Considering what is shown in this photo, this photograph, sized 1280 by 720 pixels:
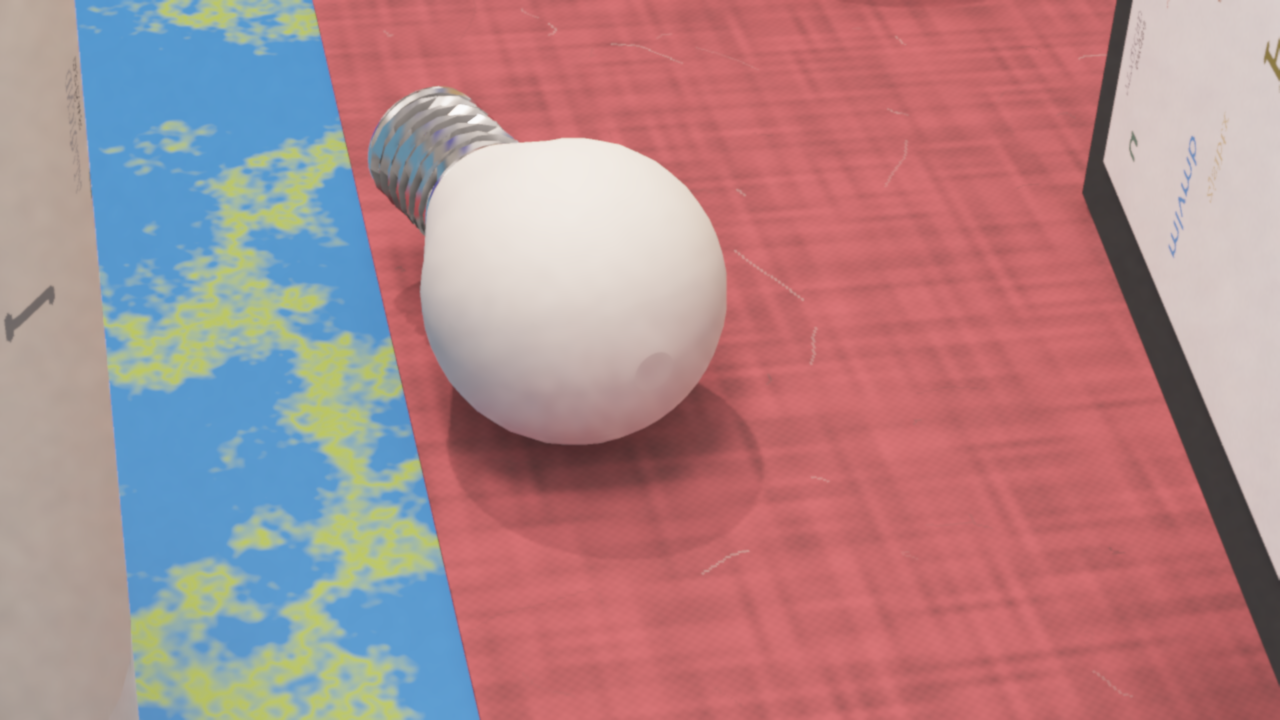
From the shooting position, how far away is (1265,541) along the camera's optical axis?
0.293m

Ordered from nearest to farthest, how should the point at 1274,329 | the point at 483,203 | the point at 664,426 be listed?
the point at 1274,329, the point at 483,203, the point at 664,426

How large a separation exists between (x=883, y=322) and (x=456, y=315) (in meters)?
0.103

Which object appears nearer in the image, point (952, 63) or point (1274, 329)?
point (1274, 329)

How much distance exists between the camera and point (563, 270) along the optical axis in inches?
17.00

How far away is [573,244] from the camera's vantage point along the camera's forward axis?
43.3 centimetres

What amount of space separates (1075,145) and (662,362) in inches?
6.38

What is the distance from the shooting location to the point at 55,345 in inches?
12.11

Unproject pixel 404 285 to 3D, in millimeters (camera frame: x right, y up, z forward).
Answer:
(-47, 15, 507)

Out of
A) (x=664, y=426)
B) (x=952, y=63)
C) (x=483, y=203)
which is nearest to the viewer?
(x=483, y=203)

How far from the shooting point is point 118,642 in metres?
0.350

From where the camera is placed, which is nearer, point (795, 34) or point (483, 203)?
point (483, 203)

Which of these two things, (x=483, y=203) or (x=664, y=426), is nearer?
(x=483, y=203)

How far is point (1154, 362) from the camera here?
1.111 ft

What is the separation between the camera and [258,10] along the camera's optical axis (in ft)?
1.963

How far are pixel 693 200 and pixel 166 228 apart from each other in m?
0.127

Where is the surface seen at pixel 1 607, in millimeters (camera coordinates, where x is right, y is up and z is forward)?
(-79, -31, 315)

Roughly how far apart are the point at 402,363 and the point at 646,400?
0.205 feet

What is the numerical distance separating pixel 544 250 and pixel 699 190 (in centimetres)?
11.4

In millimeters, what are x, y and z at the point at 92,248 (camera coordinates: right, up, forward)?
(-69, 14, 318)

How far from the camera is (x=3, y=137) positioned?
0.284 m

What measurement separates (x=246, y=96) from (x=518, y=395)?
0.156 m

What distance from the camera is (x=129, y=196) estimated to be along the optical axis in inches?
20.88
